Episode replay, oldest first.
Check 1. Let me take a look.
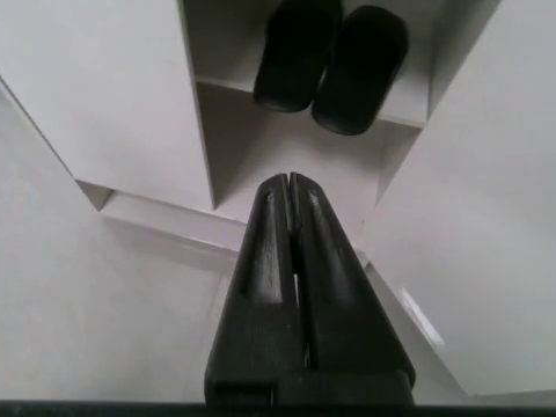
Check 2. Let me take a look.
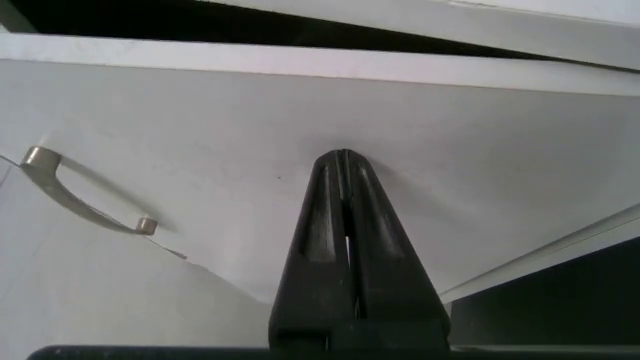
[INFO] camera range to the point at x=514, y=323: 55 cm
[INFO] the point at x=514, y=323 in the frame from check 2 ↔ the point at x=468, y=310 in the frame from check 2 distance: 20 cm
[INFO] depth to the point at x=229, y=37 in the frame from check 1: 49 cm
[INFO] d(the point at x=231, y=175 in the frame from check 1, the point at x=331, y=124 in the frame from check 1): 26 cm
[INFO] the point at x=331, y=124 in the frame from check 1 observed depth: 43 cm
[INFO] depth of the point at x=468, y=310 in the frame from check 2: 74 cm
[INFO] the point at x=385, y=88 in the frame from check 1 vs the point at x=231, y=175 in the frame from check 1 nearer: the point at x=385, y=88 in the frame from check 1
